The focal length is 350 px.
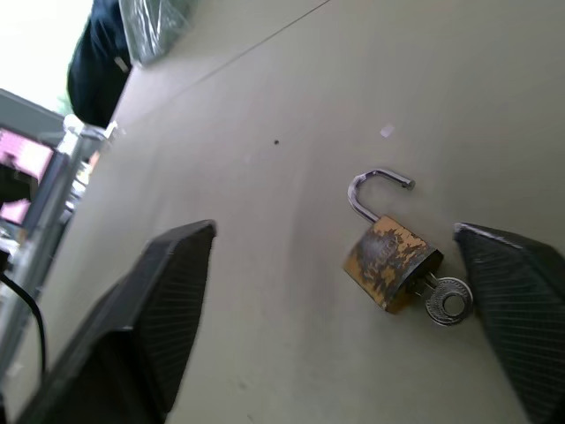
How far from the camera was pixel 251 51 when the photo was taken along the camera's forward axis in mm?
271

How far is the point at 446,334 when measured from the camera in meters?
0.09

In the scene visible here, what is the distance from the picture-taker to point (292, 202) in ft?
0.53

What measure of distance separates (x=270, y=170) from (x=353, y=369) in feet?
0.36

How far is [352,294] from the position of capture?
0.12m

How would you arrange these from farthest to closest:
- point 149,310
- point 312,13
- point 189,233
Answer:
point 312,13 > point 189,233 > point 149,310

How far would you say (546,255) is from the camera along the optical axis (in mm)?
70

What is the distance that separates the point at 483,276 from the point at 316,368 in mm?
64

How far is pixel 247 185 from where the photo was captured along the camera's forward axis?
0.640 ft

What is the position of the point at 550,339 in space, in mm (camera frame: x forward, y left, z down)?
(63, -50, 23)

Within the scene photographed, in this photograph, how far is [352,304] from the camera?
0.12 meters

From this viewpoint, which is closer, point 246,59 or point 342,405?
point 342,405

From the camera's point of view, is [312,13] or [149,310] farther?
[312,13]

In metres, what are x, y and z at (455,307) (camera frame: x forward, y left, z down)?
(0.092, -0.047, 0.026)

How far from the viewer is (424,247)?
9.5 centimetres

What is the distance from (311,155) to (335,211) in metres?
0.04

